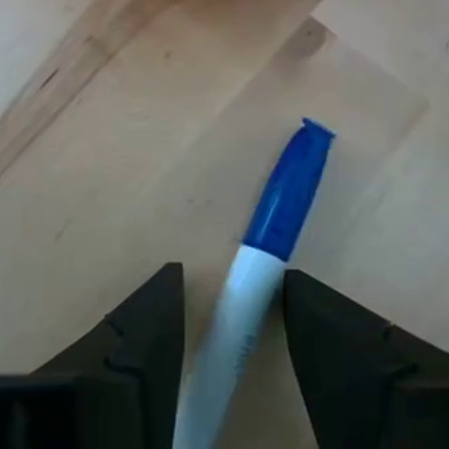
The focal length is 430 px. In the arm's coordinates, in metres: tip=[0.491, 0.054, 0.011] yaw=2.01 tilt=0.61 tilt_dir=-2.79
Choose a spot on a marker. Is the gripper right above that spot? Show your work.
Marker: at (286, 202)
Spot straight below the gripper: (237, 287)
Error right in the image ≈ 0.009 m
Error up in the image ≈ 0.018 m
Image right, in the arm's axes = (cos(yaw), sin(yaw)) = (cos(2.01), sin(2.01)) = (-0.425, 0.905)
Image up, in the arm's axes = (-sin(yaw), cos(yaw)) = (-0.905, -0.425)
Move = error right × image right + error up × image up = 0.009 × (-0.425, 0.905) + 0.018 × (-0.905, -0.425) = (-0.020, 0.000) m
New position = tip + move = (0.491, 0.054) + (-0.020, 0.000) = (0.471, 0.054) m
Length of the move = √((-0.020)² + 0.000²) = 0.02000 m
Lined up (within 0.02 m)? 0.02000 ≥ 0.02, so no
